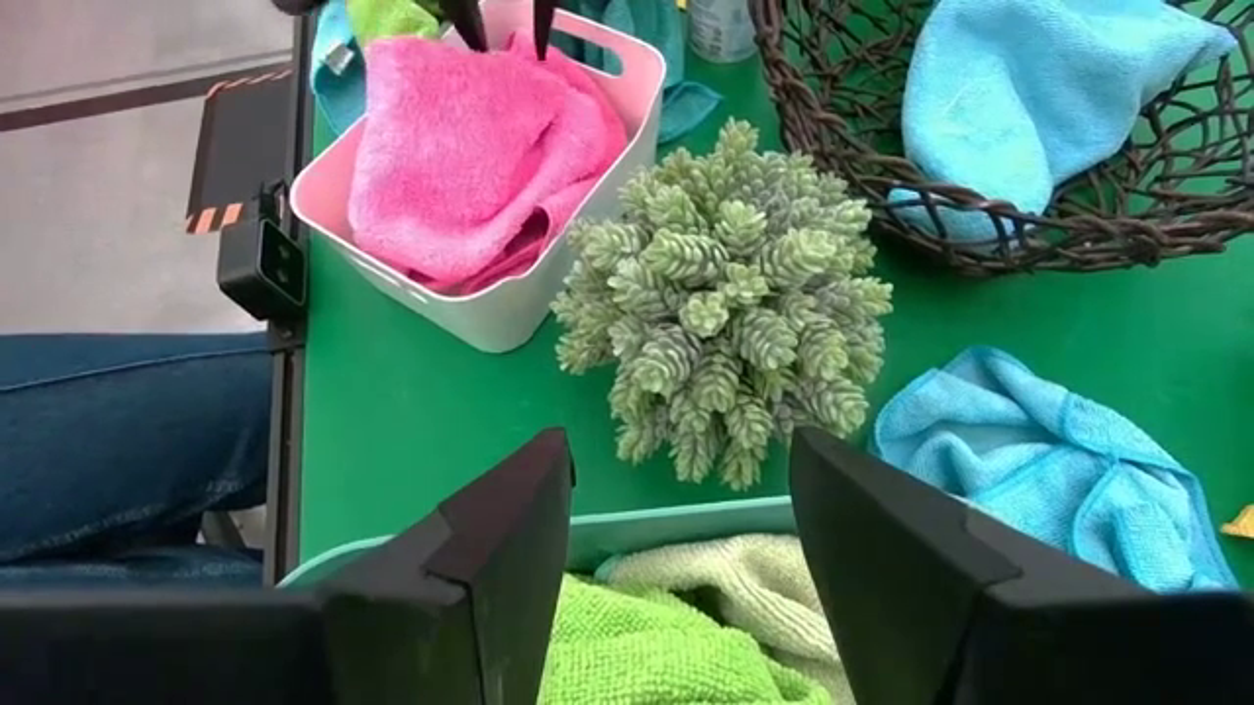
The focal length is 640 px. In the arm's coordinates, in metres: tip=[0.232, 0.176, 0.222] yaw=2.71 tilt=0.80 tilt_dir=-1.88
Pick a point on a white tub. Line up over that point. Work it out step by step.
White tub: pixel (453, 294)
Going straight down, the gripper lands at: (700, 553)
Gap right in the image ≈ -0.123 m
Gap up in the image ≈ 0.138 m
Image right, in the arm's axes = (cos(yaw), sin(yaw)) = (cos(2.71), sin(2.71)) = (-0.908, 0.418)
Image up, in the arm's axes = (-sin(yaw), cos(yaw)) = (-0.418, -0.908)
Move = gap right × image right + gap up × image up = -0.123 × (-0.908, 0.418) + 0.138 × (-0.418, -0.908) = (0.054, -0.177) m
New position = tip + move = (0.232, 0.176) + (0.054, -0.177) = (0.286, -0.001) m
Length of the move = √(0.054² + (-0.177)²) = 0.185 m
Lined up before moving (within 0.02 m)? 0.185 ≥ 0.02, so no
